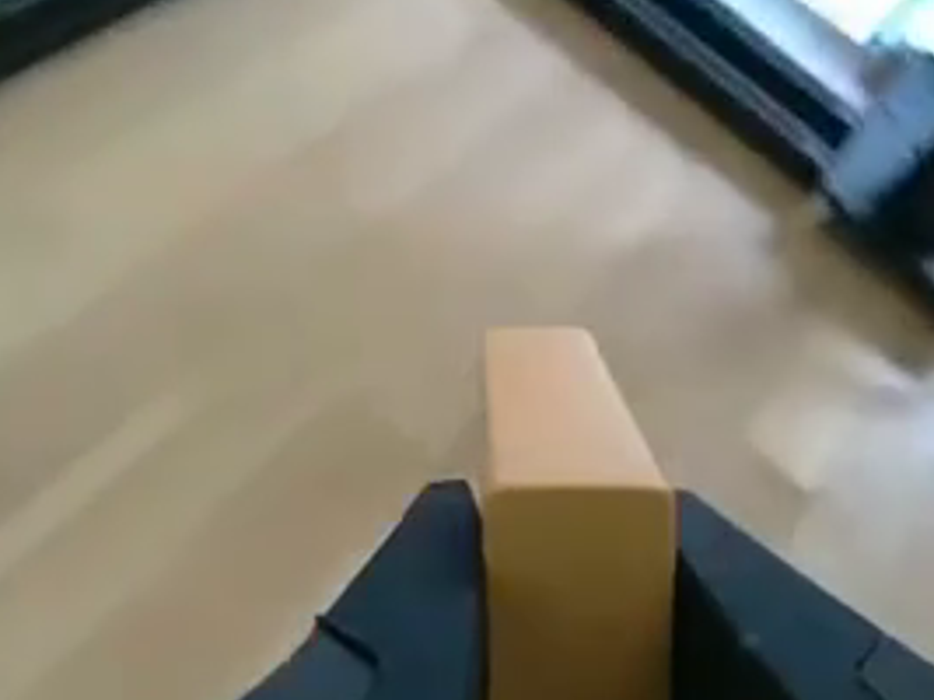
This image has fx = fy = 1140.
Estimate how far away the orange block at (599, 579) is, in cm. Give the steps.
Real size ≈ 1.5 cm
Opposite edges: (487, 579), (673, 579)
Size in the image = 673 - 487 = 186 px
Distance from the camera = focal length * real size / size in the image = 1140 * 1.5 / 186 = 9.2 cm
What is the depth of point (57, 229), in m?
0.448
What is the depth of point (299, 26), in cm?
57.1
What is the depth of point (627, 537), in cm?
8.6
